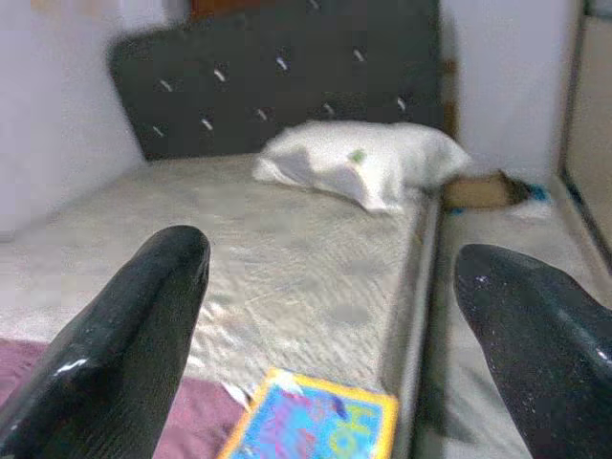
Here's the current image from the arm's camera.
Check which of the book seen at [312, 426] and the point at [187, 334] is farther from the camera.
book seen at [312, 426]
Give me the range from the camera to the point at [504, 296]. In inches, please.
3.1
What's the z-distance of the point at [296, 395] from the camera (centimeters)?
52.6
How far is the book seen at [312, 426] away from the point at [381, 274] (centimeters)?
34.1
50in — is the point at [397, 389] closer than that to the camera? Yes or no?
yes
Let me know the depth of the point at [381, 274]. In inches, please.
29.6
